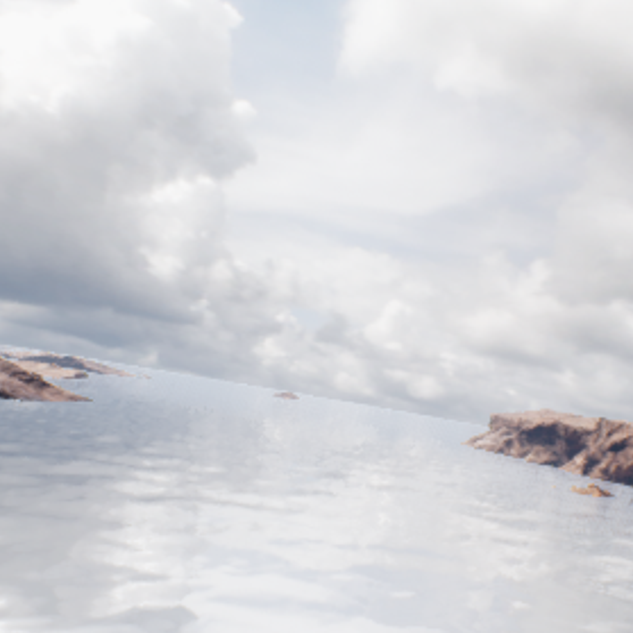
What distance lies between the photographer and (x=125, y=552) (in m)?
46.7

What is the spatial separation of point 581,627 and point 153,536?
2998 centimetres

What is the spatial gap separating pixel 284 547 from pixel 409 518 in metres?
25.3

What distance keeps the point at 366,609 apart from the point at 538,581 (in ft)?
68.0

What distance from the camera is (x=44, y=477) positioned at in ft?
219

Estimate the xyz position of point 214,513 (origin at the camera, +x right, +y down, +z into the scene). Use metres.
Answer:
(-8.72, 17.73, 62.66)

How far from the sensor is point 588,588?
56.5 metres

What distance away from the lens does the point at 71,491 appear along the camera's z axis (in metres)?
62.7

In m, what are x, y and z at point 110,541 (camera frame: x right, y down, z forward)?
(-13.77, 15.57, 48.78)

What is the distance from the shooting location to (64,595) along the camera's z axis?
3710cm

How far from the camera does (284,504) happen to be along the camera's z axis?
72377mm

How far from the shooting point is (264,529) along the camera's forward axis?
5961 cm

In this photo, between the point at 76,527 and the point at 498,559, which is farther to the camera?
the point at 498,559

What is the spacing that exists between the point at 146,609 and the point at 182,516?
2327 cm

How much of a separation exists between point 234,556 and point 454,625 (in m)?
16.0

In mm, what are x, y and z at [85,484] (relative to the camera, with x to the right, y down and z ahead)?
(-20958, 15959, 66621)

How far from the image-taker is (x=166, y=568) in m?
44.5

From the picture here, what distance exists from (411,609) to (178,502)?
28.0 m

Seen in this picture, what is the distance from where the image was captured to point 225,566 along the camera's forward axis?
47051 mm
